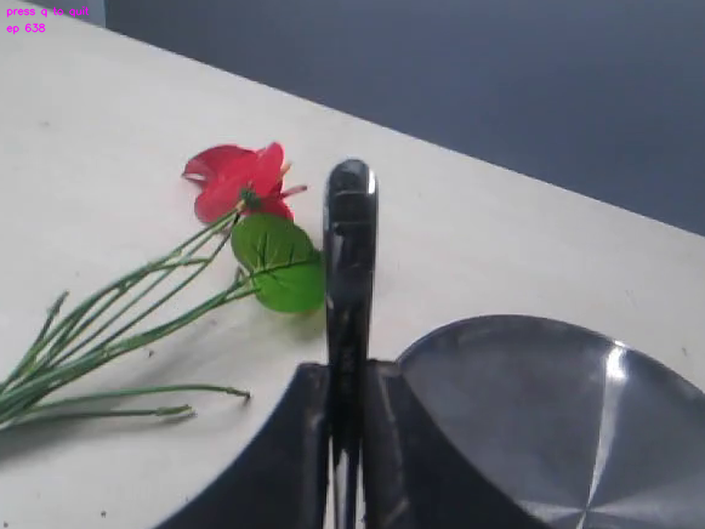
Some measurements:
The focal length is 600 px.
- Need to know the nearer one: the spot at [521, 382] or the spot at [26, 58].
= spot at [521, 382]
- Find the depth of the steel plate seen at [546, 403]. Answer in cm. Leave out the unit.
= 38.5
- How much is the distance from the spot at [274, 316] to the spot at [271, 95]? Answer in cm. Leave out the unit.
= 32.6
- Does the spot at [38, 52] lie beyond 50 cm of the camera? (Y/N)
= Y
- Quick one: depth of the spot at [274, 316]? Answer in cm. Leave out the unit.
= 40.4
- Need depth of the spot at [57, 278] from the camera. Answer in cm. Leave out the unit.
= 39.5
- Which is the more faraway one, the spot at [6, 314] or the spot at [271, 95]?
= spot at [271, 95]
